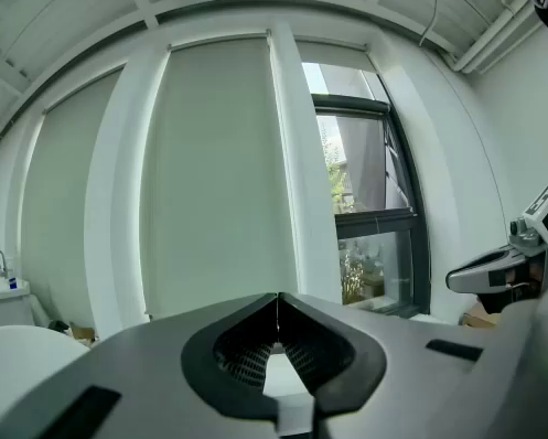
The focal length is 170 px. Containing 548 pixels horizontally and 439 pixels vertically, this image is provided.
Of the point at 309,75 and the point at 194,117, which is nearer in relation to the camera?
the point at 194,117

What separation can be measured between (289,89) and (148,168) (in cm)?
85.4

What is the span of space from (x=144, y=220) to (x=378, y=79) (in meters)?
1.967

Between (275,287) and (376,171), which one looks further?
(376,171)

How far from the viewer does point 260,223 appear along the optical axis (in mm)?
795

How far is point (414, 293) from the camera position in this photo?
100.6 centimetres

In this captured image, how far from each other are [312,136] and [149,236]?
0.939m

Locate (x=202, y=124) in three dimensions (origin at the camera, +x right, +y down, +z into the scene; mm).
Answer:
(-405, -534, 817)

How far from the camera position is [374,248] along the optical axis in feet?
3.717

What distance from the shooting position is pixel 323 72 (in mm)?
1104

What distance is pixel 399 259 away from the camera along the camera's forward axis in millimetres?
1123

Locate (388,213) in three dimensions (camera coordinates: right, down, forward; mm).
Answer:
(747, -36, 956)

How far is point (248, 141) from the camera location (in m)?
0.822

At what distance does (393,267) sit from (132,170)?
1.871 m

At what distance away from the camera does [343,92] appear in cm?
109.2

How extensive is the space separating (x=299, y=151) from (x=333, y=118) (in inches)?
31.81

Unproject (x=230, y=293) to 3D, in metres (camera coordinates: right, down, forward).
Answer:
(-0.210, 0.364, 0.766)

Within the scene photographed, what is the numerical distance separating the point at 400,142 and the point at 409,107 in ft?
0.904

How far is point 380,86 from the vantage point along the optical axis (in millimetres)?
996

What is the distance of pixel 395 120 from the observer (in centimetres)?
99.8

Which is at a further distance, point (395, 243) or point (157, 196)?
point (395, 243)
